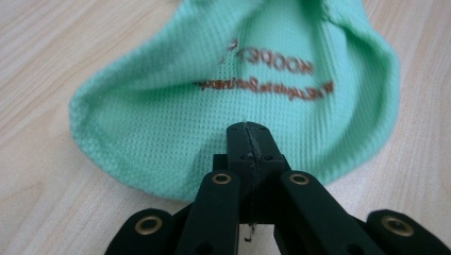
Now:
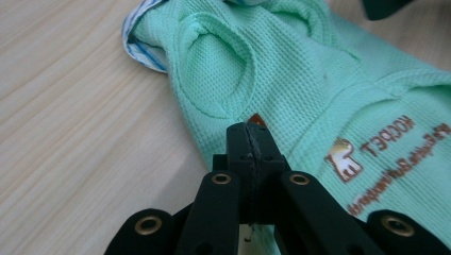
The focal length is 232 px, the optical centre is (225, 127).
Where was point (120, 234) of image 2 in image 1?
on the gripper
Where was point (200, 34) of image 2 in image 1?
out of view
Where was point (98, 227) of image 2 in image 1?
[34, 112]
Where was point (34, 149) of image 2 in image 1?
out of view
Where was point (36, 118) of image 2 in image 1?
out of view
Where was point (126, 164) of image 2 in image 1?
[65, 57]
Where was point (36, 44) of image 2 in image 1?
out of view
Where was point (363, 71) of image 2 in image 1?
out of view
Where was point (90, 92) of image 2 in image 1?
out of view
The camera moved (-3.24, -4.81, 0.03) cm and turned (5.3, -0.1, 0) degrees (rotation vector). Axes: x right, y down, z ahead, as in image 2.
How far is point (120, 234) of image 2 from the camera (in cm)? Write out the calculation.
Match in image 1: it moves with the camera, so can't triangulate
Depth ≈ 5.4 cm
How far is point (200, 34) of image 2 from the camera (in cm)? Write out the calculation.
Match in image 1: out of view, so can't triangulate
Depth ≈ 15.9 cm
